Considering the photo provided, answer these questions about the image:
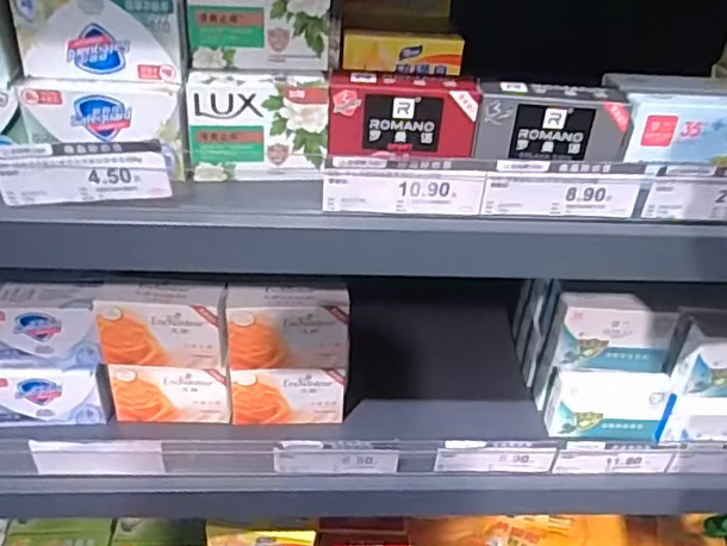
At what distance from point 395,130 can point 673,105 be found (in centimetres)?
19.0

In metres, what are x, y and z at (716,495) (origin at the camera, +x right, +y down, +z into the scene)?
(0.313, 0.197, 0.597)

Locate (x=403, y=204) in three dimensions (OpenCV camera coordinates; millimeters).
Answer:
(25, -43, 424)

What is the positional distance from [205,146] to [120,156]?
61 mm

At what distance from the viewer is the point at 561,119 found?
44.3cm

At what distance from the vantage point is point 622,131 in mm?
445

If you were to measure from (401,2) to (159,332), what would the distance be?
1.176ft

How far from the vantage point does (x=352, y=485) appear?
22.97 inches

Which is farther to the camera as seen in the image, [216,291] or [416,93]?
[216,291]

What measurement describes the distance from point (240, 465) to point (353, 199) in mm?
275

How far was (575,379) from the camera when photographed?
593 mm

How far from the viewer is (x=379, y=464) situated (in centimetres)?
56.1

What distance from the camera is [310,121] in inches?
17.39

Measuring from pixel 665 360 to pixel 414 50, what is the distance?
0.34 m

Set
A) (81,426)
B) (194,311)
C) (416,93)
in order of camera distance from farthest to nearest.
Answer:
(81,426), (194,311), (416,93)

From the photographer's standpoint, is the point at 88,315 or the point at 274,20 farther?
the point at 88,315

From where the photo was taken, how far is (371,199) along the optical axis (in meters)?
0.42

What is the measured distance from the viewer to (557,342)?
592 mm

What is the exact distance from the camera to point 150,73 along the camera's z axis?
16.80 inches

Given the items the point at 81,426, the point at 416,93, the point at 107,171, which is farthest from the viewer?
the point at 81,426

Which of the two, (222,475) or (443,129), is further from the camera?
(222,475)

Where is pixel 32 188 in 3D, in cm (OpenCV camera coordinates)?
(-19.8, -5.0, 40.2)

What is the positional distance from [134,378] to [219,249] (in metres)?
0.13
